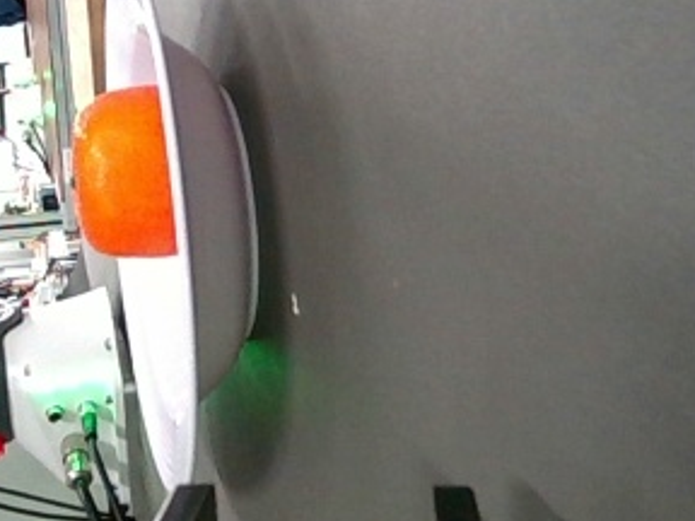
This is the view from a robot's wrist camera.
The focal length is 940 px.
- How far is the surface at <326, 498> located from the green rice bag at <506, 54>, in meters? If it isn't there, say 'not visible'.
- not visible
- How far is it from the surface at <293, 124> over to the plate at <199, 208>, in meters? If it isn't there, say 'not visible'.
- 0.042 m
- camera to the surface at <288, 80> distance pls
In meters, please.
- 0.280 m
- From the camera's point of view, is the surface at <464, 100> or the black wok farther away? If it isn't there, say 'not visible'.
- not visible
